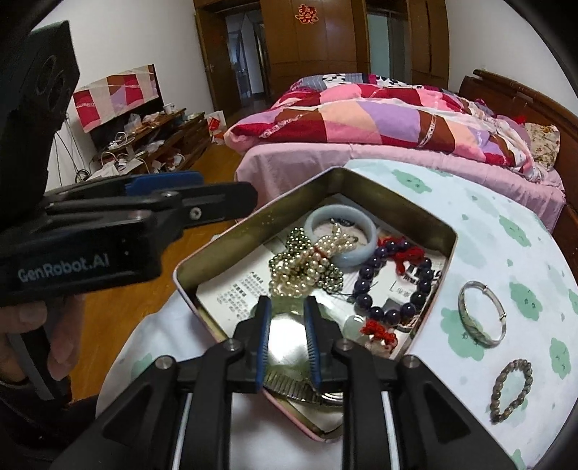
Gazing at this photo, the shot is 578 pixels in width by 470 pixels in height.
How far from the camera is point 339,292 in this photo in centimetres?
17.5

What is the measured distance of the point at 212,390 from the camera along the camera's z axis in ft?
0.180

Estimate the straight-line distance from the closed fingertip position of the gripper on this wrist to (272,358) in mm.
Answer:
45

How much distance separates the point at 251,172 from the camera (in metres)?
0.796

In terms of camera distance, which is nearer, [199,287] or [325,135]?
[199,287]

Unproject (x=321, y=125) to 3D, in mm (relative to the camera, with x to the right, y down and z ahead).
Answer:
(143, -438, 708)

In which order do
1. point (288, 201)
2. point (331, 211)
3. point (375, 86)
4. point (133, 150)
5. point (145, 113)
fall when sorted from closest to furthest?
point (288, 201) → point (331, 211) → point (375, 86) → point (133, 150) → point (145, 113)

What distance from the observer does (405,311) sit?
0.478ft

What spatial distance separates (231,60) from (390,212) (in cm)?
415.8

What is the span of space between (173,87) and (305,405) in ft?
9.112

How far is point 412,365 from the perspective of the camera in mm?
62

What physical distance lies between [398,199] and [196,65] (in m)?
3.234

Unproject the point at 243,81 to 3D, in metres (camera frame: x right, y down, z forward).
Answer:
(-0.765, -3.234, 3.413)

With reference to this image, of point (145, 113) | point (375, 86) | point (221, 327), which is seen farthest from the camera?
point (145, 113)

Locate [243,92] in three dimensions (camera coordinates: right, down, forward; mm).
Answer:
(-756, -3013, 3524)

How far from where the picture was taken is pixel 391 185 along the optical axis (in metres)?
0.268

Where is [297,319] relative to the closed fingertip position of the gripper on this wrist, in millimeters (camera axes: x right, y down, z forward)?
(11, 18, 32)

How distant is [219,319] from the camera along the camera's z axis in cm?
15.6

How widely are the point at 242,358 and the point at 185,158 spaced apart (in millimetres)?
2029

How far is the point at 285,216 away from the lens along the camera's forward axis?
21.0cm

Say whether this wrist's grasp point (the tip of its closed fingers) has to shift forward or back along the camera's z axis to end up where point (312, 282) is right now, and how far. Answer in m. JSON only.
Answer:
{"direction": "forward", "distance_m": 0.039}

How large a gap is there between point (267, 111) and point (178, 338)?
3.111ft

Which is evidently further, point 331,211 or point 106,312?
point 106,312

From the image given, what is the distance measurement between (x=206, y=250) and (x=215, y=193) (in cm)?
7.2

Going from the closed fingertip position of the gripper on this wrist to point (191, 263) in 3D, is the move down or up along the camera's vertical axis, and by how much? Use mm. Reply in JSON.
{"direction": "up", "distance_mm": 25}

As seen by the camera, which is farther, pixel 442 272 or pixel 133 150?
pixel 133 150

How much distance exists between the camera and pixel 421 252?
0.165 meters
